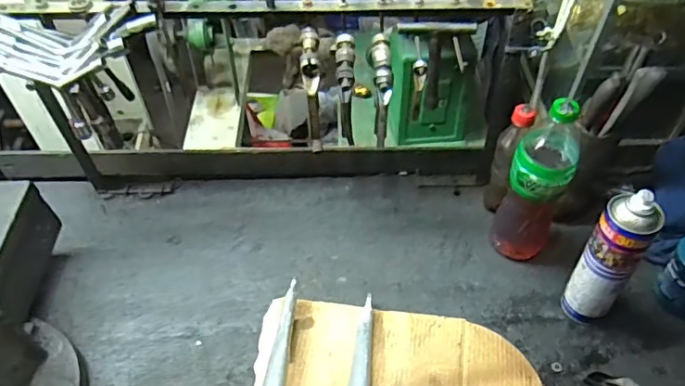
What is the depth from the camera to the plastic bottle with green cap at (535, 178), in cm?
73.6
